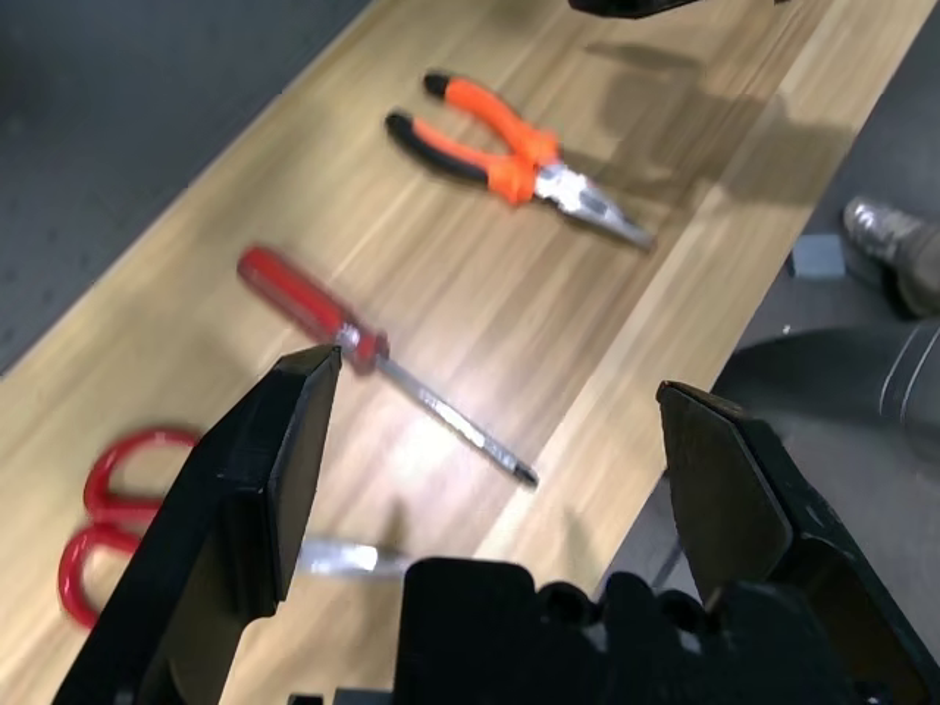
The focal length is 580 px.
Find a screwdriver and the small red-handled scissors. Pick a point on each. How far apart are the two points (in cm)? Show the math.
Screwdriver: at (266, 270), depth ~ 28.8 cm
Small red-handled scissors: at (533, 172), depth ~ 31.0 cm
Gap in the image plane ~ 14.7 cm
Depth gap = 31.0 - 28.8 = 2.2 cm
Total distance = sqrt(gap in the image plane**2 + depth gap**2) = sqrt(14.7**2 + 2.2**2) = 14.9 cm
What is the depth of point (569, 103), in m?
0.332
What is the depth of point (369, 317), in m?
0.303
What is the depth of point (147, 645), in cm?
5.9
